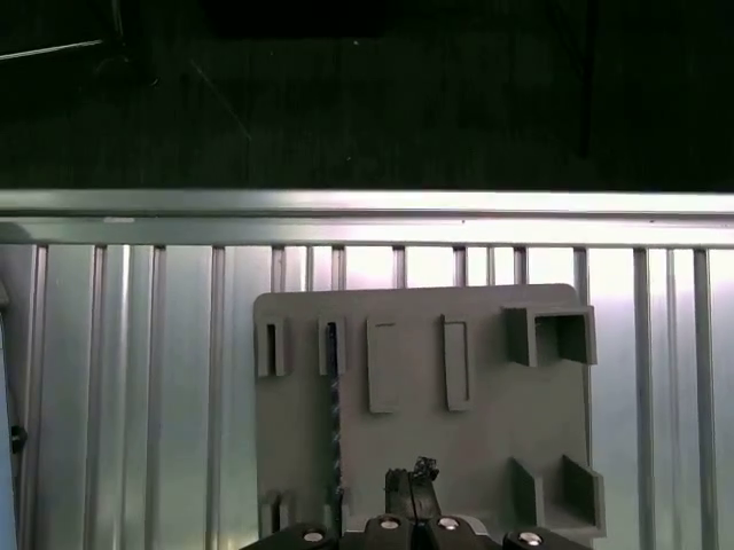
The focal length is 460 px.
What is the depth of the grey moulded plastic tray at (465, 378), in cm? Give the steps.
Physical size ≈ 21.0 cm
Edge pixels: (257, 420), (586, 412)
Size in the image = √((586 - 257)² + (420 - 412)²) = 329 px
Distance = focal length × physical size / size in the image = 460 × 21.0 / 329 = 29.4 cm
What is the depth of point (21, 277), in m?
0.293
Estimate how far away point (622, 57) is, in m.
1.102
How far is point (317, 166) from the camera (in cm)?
109.6
